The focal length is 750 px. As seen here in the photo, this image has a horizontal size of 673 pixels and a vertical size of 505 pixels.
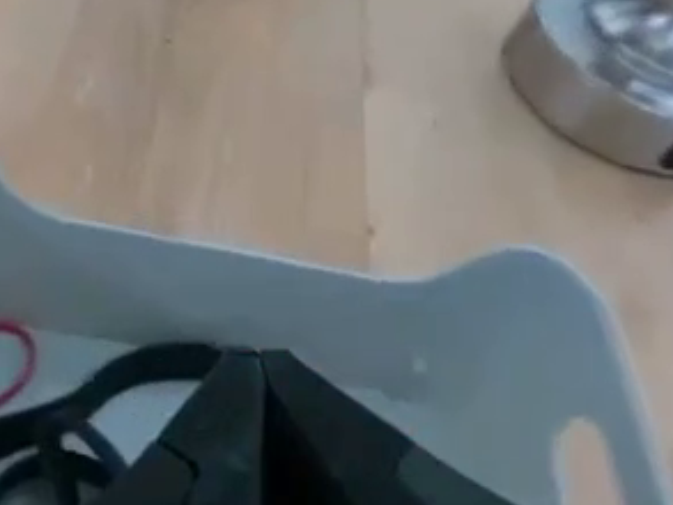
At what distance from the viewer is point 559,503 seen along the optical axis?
0.20 metres

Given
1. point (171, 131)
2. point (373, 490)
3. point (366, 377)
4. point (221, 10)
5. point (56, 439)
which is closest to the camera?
point (373, 490)

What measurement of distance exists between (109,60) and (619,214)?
0.743 ft

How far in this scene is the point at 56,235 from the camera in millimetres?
188

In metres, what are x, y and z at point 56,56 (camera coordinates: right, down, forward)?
(-0.117, -0.083, 0.297)

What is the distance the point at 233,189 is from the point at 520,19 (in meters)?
0.21

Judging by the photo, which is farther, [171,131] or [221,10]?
[221,10]

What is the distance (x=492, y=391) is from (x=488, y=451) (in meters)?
0.02

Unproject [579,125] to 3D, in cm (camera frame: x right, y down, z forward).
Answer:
(10.5, -5.7, 36.0)

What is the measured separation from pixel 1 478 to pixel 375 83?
23.9 centimetres

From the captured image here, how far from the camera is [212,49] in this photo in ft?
1.08

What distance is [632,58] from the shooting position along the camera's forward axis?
1.180 ft

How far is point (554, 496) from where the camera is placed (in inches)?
7.76

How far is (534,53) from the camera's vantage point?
0.37 meters

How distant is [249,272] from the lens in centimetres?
20.2

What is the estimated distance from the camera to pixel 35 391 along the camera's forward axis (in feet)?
0.68

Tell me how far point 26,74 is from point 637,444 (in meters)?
0.24

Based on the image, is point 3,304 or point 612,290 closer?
point 3,304

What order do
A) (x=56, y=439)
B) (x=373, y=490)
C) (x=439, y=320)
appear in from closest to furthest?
1. (x=373, y=490)
2. (x=56, y=439)
3. (x=439, y=320)

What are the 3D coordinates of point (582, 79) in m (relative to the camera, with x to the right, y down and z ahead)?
(0.104, -0.076, 0.354)

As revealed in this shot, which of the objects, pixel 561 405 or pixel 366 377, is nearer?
pixel 561 405

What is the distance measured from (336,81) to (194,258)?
0.558ft

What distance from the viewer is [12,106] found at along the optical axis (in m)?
0.27
